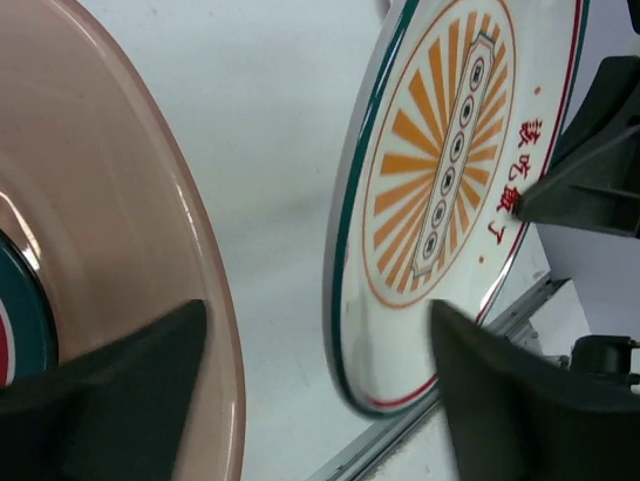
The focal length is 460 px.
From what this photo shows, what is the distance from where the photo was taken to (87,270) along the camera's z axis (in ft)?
1.078

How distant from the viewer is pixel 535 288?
2.480 feet

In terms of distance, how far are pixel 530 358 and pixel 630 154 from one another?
21.6cm

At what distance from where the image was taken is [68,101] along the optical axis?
34.5 centimetres

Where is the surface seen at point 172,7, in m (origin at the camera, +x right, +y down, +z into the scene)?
(-0.133, -0.211, 0.425)

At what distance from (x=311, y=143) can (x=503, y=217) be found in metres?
0.293

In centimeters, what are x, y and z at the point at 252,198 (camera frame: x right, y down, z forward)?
(-6.2, -3.8, 43.0)

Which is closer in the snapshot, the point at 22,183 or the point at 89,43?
the point at 89,43

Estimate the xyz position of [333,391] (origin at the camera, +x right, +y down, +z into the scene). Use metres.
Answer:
(0.013, 0.147, 0.440)

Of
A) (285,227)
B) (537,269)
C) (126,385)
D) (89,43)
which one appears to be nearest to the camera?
(126,385)

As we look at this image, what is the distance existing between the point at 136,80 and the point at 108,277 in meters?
0.171

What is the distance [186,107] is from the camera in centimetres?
40.9

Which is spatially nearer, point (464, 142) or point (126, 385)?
point (126, 385)

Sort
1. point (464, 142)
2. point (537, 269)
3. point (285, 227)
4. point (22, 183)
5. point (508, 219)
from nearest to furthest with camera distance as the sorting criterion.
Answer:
1. point (464, 142)
2. point (508, 219)
3. point (22, 183)
4. point (285, 227)
5. point (537, 269)

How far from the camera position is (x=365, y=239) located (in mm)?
142

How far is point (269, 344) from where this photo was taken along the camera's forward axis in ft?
1.335

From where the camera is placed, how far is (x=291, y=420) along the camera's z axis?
40.3cm

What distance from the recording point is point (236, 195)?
419 millimetres

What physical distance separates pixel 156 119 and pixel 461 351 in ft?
0.582

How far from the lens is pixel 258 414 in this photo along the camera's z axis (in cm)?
38.5

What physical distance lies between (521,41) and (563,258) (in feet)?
2.427

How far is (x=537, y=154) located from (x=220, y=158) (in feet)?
0.902

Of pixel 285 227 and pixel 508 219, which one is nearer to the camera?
pixel 508 219
